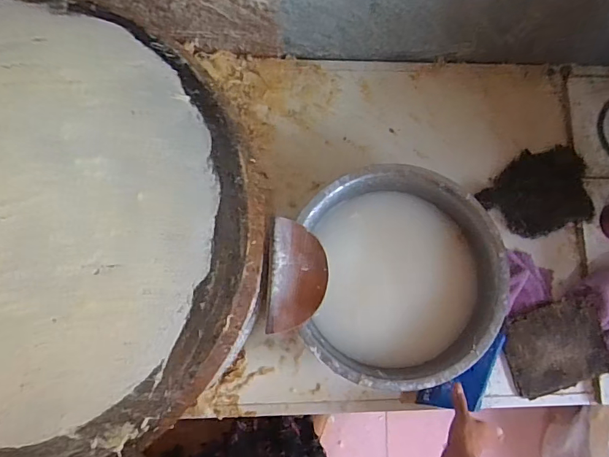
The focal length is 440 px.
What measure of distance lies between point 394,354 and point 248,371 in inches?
9.72

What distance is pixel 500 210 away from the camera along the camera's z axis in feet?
2.532

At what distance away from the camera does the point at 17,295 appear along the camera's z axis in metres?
0.456

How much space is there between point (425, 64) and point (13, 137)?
2.234ft

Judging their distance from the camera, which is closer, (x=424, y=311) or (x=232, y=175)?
(x=232, y=175)

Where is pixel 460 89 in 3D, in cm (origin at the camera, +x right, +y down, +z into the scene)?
(29.9, -26.1, 84.7)

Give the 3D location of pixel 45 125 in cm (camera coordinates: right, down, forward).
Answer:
(-27.1, -10.6, 49.9)

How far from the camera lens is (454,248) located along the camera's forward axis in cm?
67.5

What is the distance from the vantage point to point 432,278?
673 millimetres

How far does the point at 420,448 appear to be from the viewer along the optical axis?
3.713 ft

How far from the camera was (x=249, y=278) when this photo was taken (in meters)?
0.483

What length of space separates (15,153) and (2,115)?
0.045m

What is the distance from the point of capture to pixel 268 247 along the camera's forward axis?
664 millimetres

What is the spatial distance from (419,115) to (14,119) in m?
0.626

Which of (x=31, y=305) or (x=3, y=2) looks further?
(x=3, y=2)

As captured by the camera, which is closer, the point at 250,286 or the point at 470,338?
the point at 250,286

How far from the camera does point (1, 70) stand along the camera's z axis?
0.516 metres

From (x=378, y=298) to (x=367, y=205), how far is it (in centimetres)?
15.1

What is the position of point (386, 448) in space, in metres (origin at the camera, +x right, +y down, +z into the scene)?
(0.231, 0.620, 1.184)

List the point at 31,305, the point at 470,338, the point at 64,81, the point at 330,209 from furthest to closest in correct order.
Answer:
1. the point at 330,209
2. the point at 470,338
3. the point at 64,81
4. the point at 31,305

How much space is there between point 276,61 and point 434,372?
61.7cm

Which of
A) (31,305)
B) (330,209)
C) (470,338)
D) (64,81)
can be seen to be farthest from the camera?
(330,209)

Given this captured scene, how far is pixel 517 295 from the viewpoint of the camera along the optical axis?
2.387ft
